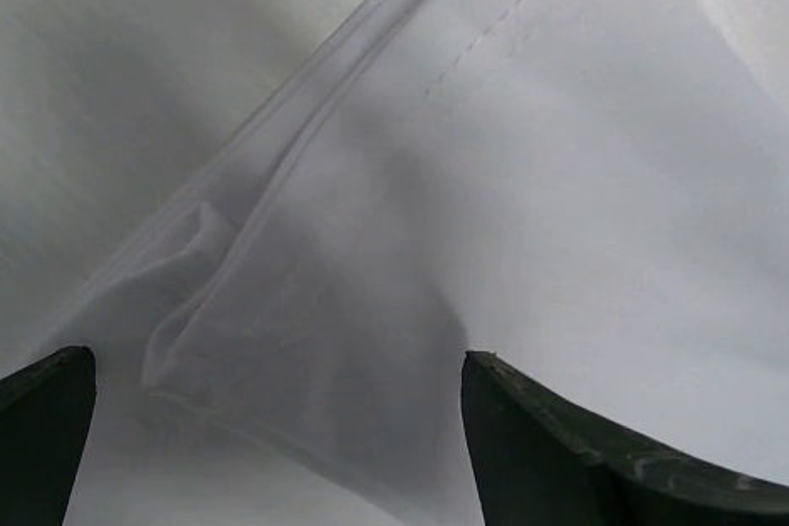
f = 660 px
gripper advance to level with the white cloth at 529,165: 2.5 cm
lateral gap to the white cloth at 529,165: 5.3 cm to the right
